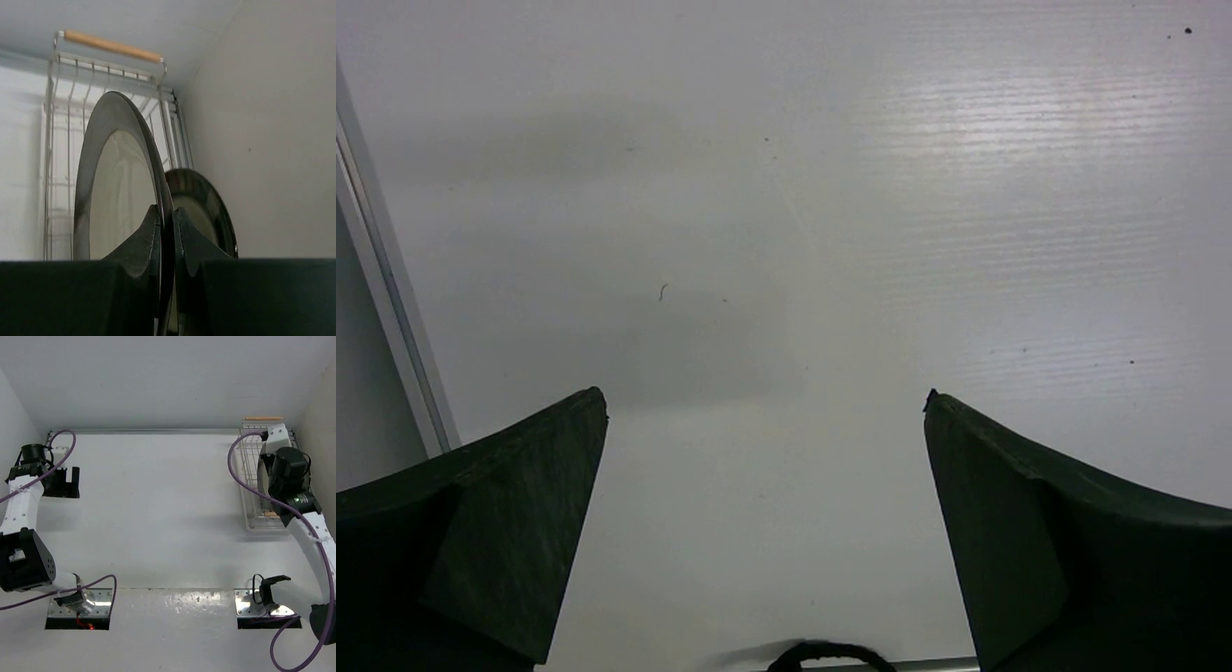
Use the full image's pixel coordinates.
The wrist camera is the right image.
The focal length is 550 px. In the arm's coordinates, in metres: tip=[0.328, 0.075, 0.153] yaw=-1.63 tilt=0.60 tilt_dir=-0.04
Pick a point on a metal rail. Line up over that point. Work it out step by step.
Metal rail: at (392, 308)
Spot straight below the gripper: (778, 298)
Offset right in the picture: about -0.208 m
Offset up in the picture: about -0.004 m
Picture right, in the arm's axes = (cos(yaw), sin(yaw)) = (cos(-1.63), sin(-1.63)) = (-0.059, -0.998)
Picture up, in the arm's axes = (-sin(yaw), cos(yaw)) = (0.998, -0.059)
Move = offset right * picture right + offset up * picture up = -0.208 * (-0.059, -0.998) + (-0.004) * (0.998, -0.059) = (0.008, 0.208) m
Target = tip + move = (0.328, 0.075) + (0.008, 0.208) = (0.336, 0.283) m
Length of the move = sqrt(0.008^2 + 0.208^2) = 0.208 m
Lined up before the move (within 0.02 m)? 0.208 >= 0.02, so no
